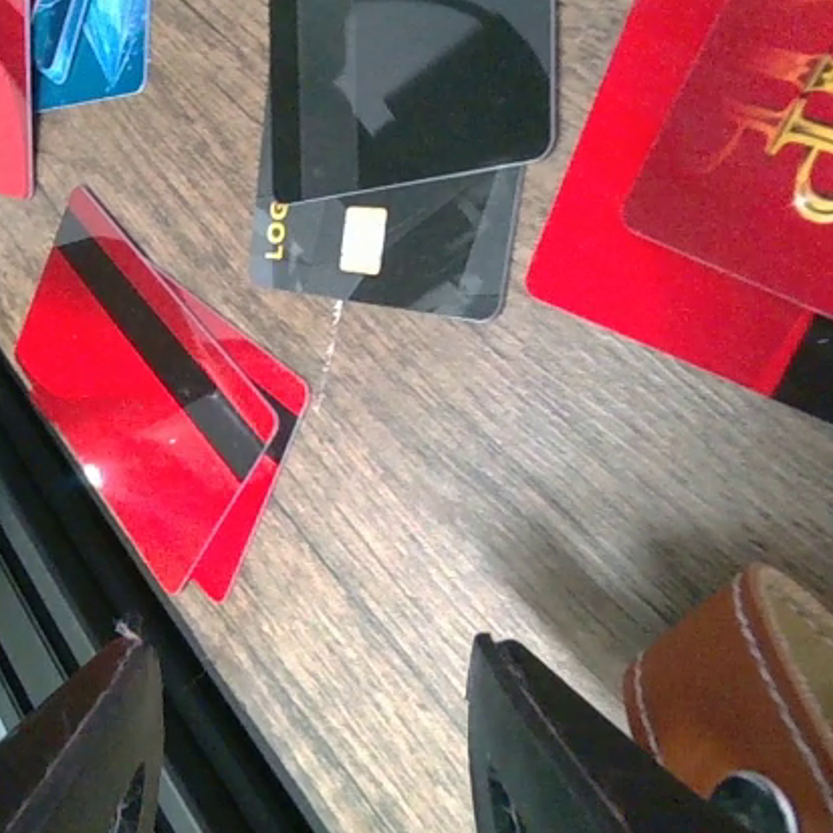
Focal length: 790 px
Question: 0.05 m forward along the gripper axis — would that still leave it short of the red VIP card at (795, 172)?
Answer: No.

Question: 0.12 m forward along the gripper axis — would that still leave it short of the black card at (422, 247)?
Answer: No.

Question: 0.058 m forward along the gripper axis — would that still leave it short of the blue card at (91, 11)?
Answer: Yes.

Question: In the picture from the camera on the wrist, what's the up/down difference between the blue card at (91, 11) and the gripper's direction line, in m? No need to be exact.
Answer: Up 0.08 m.

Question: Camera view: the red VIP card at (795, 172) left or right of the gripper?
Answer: Right.

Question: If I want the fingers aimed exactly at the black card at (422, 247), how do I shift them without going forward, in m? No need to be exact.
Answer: Right 0.02 m, up 0.04 m.

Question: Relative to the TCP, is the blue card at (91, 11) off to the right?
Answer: No.

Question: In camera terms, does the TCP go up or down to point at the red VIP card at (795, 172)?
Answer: Up.

